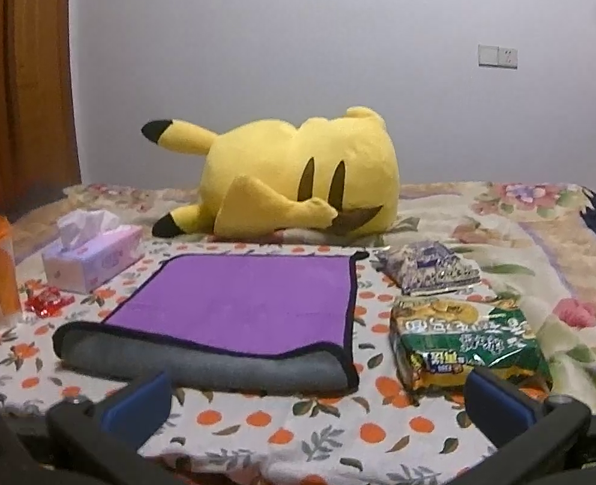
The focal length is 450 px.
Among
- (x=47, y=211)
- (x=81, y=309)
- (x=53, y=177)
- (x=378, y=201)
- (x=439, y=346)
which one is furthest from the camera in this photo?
(x=53, y=177)

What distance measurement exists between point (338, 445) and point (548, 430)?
0.272 meters

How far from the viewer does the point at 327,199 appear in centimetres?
80.5

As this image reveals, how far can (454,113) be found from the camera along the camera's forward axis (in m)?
1.741

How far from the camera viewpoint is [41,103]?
69.40 inches

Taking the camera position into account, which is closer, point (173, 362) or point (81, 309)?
point (173, 362)

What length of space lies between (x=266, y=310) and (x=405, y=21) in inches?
62.28

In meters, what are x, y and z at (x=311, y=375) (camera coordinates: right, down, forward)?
(0.011, 0.117, 0.378)

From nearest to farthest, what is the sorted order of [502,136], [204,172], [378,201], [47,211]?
[378,201] < [204,172] < [47,211] < [502,136]

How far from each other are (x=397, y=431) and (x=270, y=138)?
641mm

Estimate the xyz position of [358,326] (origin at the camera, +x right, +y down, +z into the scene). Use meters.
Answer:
(0.067, 0.095, 0.493)

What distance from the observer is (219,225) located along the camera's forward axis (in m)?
0.817

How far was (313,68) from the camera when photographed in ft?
5.883

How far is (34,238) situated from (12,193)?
0.874 feet

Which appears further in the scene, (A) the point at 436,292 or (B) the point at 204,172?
(B) the point at 204,172

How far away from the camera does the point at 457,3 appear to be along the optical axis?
158.4 cm

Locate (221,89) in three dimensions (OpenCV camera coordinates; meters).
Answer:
(-0.343, -0.681, 1.888)

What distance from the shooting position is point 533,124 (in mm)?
1677

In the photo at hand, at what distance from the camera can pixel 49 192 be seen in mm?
1075

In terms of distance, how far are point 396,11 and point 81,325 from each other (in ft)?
5.703

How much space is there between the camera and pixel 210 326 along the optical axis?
49.6 centimetres

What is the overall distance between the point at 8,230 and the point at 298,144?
1.774ft

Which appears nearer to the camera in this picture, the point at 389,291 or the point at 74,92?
the point at 389,291
